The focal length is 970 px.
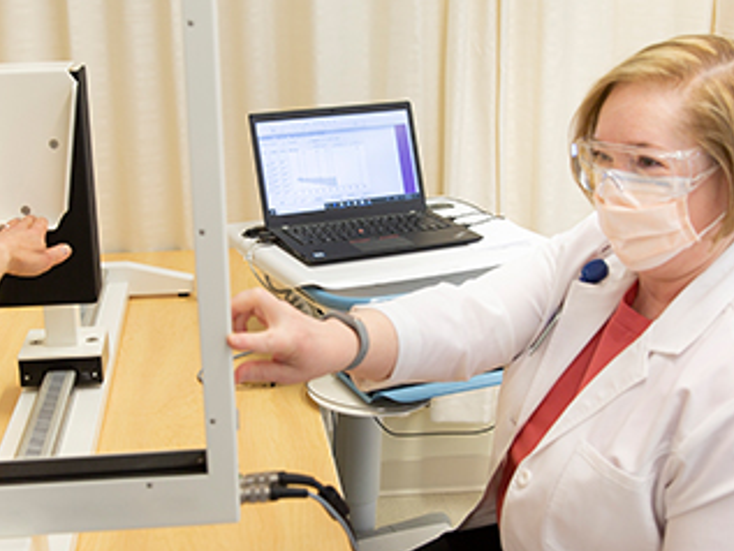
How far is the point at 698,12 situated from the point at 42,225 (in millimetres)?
1692

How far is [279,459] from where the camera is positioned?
1.30 metres

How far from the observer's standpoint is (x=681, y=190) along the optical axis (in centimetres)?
109

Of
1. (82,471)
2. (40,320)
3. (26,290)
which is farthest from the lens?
(40,320)

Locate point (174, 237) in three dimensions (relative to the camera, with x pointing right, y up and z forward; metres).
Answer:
(-0.45, 0.09, 2.24)

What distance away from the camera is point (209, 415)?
852 millimetres

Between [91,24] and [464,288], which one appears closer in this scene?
[464,288]

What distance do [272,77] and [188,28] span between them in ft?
4.78

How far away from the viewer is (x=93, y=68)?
2.10 metres

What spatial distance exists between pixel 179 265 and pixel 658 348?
1.19 meters

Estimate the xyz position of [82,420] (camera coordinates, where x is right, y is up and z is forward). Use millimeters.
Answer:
(-383, -195, 1274)

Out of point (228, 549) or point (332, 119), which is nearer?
point (228, 549)

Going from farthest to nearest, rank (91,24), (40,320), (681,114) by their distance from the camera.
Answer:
(91,24)
(40,320)
(681,114)

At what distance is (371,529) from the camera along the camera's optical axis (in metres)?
1.89

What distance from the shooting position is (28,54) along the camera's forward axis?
81.6 inches

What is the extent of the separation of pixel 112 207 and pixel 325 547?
1.31 meters

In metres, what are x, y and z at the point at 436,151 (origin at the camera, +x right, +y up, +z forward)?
(0.16, 0.29, 2.29)

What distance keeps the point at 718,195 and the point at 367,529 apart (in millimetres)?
1043

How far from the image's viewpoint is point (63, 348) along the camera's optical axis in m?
1.39

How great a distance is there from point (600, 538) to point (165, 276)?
1.04 m

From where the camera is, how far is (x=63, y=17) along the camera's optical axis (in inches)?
82.0

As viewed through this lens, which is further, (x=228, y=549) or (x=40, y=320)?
(x=40, y=320)

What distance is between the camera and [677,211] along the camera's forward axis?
110 centimetres
